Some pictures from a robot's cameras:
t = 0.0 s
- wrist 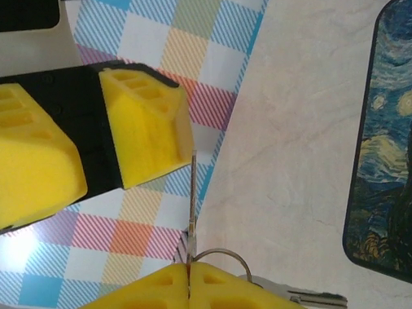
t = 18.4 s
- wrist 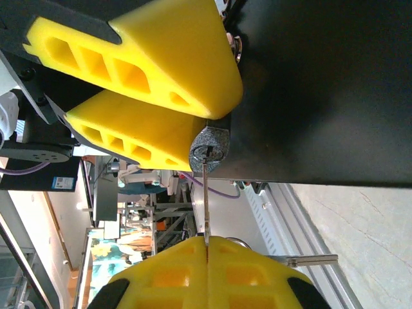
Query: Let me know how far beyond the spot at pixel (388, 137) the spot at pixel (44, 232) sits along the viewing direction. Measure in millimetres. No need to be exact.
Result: Approximately 4165 mm
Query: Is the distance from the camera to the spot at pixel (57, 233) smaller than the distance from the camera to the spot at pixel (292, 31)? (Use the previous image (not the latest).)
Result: No
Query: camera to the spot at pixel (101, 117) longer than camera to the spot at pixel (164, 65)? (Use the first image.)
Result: No
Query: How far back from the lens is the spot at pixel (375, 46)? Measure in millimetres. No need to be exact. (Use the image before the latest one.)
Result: Approximately 229 mm
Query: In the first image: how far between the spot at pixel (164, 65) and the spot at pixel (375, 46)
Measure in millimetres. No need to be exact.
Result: Approximately 495 mm
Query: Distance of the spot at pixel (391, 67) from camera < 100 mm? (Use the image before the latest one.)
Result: No
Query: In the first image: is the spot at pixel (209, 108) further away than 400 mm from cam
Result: Yes
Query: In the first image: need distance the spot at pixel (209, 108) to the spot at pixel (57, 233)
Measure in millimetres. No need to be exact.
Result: Approximately 443 mm
